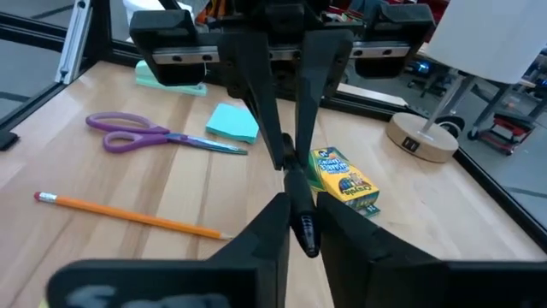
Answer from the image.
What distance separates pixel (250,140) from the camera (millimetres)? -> 416
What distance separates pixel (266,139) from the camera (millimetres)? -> 164
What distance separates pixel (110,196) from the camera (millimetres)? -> 280
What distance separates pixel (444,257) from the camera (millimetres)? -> 336
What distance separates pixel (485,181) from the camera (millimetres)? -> 498
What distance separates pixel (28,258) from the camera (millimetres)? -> 215
